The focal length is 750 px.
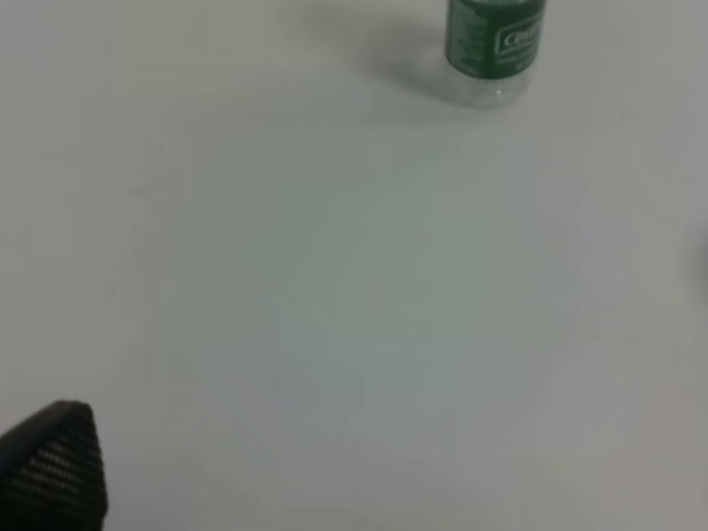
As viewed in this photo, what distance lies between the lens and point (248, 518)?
0.311 m

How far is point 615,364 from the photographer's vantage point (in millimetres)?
348

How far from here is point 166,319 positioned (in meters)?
0.373

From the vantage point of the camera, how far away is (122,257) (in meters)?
0.398

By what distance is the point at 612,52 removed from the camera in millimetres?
486

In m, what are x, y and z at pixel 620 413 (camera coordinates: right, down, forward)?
(0.119, 0.066, 0.334)

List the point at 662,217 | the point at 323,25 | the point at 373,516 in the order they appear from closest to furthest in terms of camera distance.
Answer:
the point at 373,516, the point at 662,217, the point at 323,25

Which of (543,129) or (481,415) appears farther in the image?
(543,129)

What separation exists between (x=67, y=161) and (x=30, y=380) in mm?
146

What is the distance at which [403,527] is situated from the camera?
0.306m

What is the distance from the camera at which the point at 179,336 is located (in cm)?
36.7

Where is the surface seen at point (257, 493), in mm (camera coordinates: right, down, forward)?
(-41, 97, 317)

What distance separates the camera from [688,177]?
41.8 cm

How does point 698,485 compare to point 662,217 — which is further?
point 662,217

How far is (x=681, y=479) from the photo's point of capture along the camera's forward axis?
1.031 ft

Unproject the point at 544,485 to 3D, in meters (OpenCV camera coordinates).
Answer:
(0.080, 0.093, 0.315)

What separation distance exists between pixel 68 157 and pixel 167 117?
0.062 meters

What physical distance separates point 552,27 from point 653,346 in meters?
0.247

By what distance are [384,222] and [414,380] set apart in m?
0.097

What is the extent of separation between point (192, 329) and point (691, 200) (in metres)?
0.272

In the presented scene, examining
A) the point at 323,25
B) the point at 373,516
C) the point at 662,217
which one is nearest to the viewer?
the point at 373,516

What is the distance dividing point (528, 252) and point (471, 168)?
0.216 feet
